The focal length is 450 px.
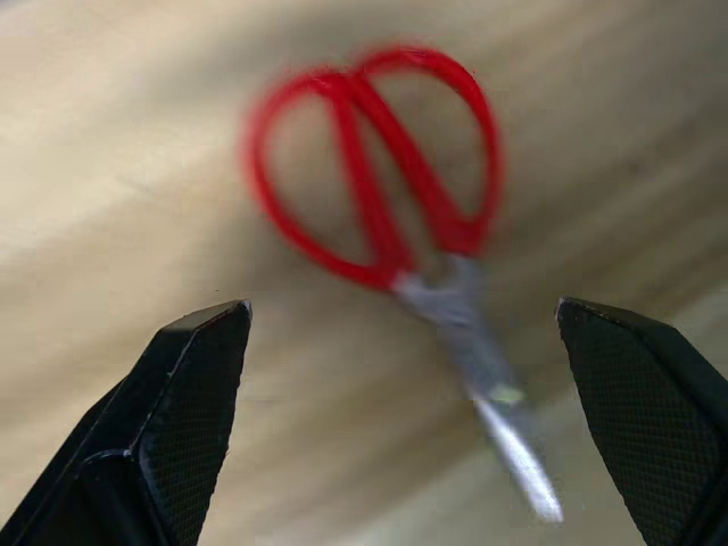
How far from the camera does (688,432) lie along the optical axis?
6.2 cm

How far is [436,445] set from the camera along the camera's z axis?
0.142 m

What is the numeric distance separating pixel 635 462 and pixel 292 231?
11.7 centimetres

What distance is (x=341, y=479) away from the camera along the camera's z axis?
13.8cm

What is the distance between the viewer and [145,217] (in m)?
0.155

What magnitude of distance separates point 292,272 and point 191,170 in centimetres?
5.3

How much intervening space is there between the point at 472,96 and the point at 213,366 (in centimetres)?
14.1

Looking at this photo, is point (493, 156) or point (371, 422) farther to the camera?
point (493, 156)

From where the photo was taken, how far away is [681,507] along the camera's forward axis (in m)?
0.063

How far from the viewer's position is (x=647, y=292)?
0.154m

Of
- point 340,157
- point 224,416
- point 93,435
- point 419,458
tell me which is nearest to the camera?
point 93,435

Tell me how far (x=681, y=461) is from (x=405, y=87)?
5.82 inches

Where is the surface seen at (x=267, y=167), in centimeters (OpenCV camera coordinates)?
(-3.4, -3.9, 16.1)

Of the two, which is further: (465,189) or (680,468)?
(465,189)

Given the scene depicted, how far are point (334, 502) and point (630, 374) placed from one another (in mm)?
97

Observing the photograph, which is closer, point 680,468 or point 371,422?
point 680,468

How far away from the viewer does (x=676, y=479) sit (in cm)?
6.5

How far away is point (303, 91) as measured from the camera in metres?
0.168

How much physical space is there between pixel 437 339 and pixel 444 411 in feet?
0.076

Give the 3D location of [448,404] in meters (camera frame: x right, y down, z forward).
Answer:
(0.028, 0.042, 0.144)

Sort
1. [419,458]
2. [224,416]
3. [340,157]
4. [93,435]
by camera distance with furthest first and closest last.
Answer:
[340,157] → [419,458] → [224,416] → [93,435]

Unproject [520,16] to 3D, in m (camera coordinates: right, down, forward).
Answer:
(0.064, -0.105, 0.179)

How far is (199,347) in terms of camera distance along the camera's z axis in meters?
0.075
